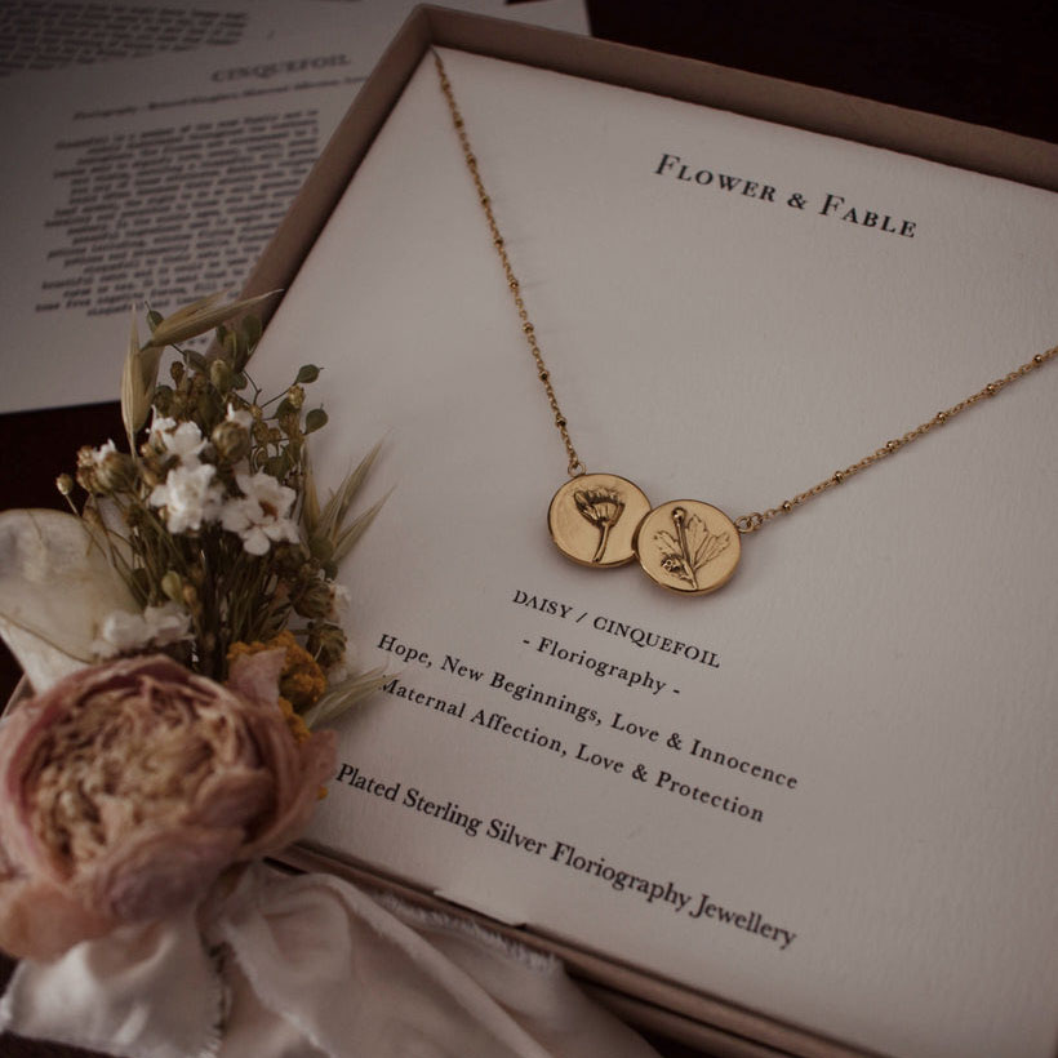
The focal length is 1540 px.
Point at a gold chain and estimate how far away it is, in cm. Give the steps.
Location: (507, 272)
Edges: (434, 56), (577, 474)
Size in the image = sqrt((577 - 434)^2 + (474 - 56)^2) = 442 px
Physical size: about 6.5 cm
Distance from the camera = focal length * physical size / size in the image = 1540 * 6.5 / 442 = 22.6 cm
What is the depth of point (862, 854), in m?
0.192
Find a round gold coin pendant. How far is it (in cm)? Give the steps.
Location: (596, 519)
Edges: (552, 539), (645, 497)
Size in the image = sqrt((645 - 552)^2 + (539 - 497)^2) = 102 px
Physical size: about 1.4 cm
Distance from the camera = focal length * physical size / size in the image = 1540 * 1.4 / 102 = 21.1 cm
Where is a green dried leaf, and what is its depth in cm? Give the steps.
Location: (200, 318)
Edges: (149, 342), (278, 290)
Size in the image = sqrt((278 - 149)^2 + (342 - 290)^2) = 139 px
Physical size: about 1.8 cm
Distance from the camera = focal length * physical size / size in the image = 1540 * 1.8 / 139 = 19.9 cm
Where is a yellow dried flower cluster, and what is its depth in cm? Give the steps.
Location: (290, 679)
Edges: (269, 640), (309, 736)
Size in the image = sqrt((309 - 269)^2 + (736 - 640)^2) = 104 px
Physical size: about 1.3 cm
Distance from the camera = focal length * physical size / size in the image = 1540 * 1.3 / 104 = 19.2 cm
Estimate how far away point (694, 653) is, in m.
0.204
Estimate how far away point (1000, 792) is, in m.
0.194
